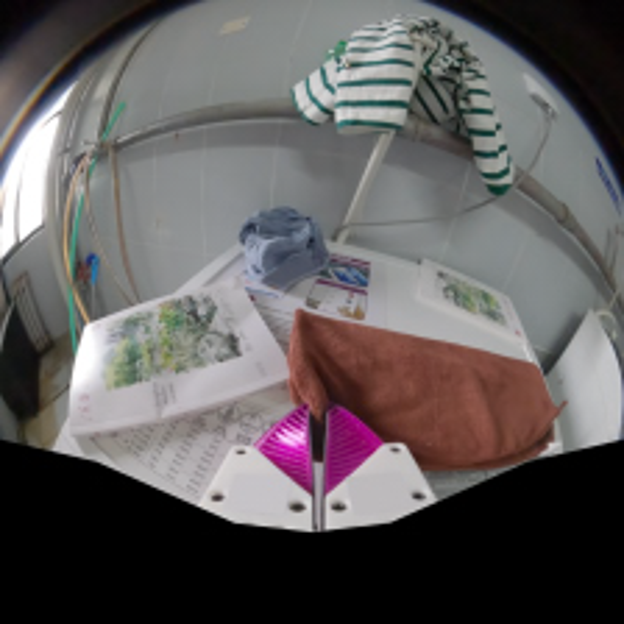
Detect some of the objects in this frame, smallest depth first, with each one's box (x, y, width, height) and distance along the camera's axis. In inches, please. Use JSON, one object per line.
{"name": "metal pipe", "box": [337, 131, 59, 114], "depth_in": 11.2}
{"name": "blue cap", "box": [240, 206, 89, 84], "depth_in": 13.9}

